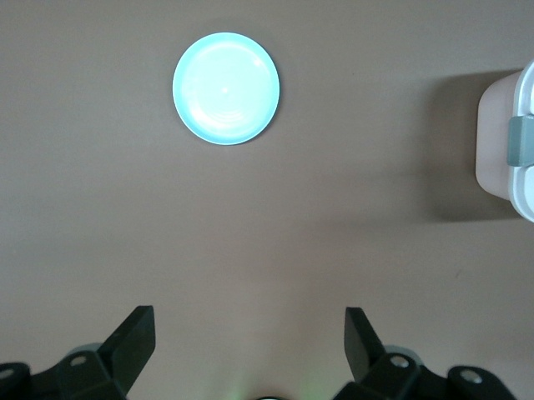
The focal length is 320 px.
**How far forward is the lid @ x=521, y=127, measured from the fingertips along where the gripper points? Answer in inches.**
10.2

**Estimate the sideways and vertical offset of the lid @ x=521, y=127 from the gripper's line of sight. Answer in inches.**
13.1 right / 5.4 up

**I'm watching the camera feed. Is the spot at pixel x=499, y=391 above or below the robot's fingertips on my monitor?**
below

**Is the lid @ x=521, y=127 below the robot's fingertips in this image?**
no

